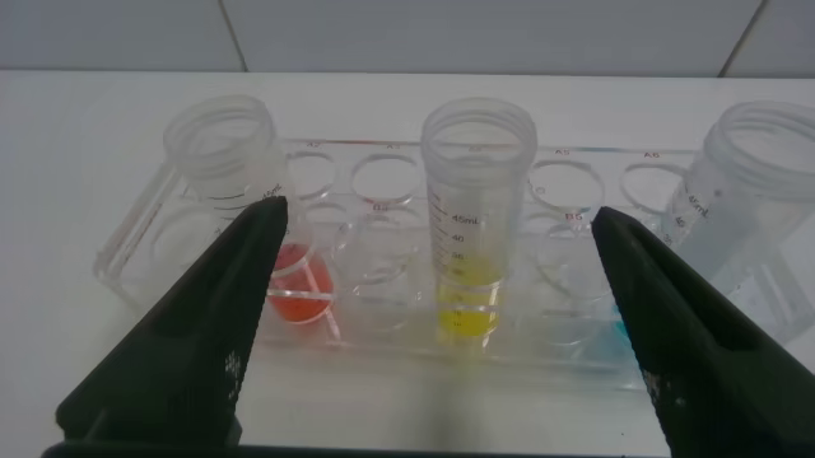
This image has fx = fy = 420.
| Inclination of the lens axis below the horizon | 51° |
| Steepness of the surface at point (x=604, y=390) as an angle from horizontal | 0° |
